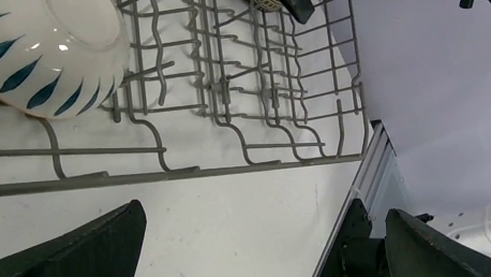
**Question:** The bowl at 32,26, left or right of the fingertips, and how much?
A: left 13.7 cm B: right 13.7 cm
**Answer:** A

**Question:** How far do the fingertips need to slide left or right to match up with the dish rack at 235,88?
A: left 4.7 cm B: right 4.7 cm
**Answer:** A

**Question:** Tell me how much farther the gripper must advance to line up with the bowl at 32,26.
A: 21.8 cm B: 12.9 cm
**Answer:** B

